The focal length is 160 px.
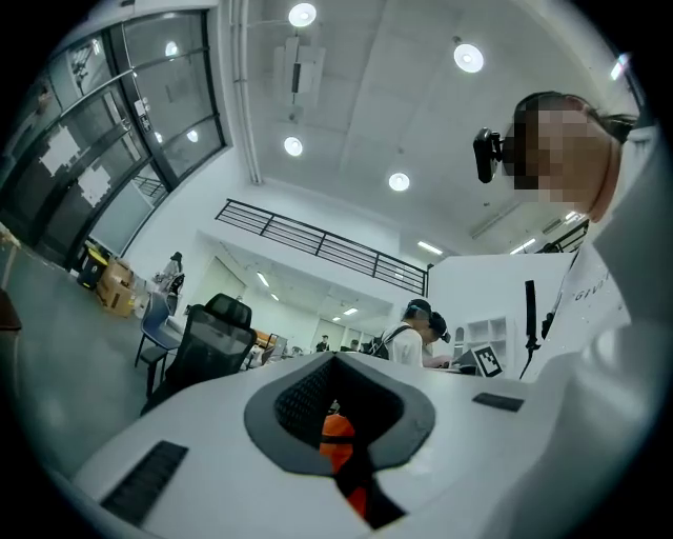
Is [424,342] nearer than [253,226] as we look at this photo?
Yes

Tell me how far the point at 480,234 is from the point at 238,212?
8322 millimetres

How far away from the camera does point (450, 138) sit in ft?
9.301

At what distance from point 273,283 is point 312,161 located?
4410 millimetres

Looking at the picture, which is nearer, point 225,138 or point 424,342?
point 424,342

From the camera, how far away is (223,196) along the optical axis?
3.638 meters

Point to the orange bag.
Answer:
(338,440)

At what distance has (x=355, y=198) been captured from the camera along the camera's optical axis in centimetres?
470.9

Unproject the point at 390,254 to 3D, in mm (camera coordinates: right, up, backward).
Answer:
(1555, 462, -4368)

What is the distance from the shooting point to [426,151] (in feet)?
11.118

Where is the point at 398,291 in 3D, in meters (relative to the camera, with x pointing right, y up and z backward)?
(1.526, -0.504, -3.745)

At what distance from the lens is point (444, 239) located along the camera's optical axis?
5.010m

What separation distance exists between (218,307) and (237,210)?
3874 mm

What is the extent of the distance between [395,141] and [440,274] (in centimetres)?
368.8

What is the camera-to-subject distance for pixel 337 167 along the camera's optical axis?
4577 mm

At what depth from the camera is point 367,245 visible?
4.289 m

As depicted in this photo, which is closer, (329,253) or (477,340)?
(477,340)

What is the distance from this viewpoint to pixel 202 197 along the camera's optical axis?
297.0cm
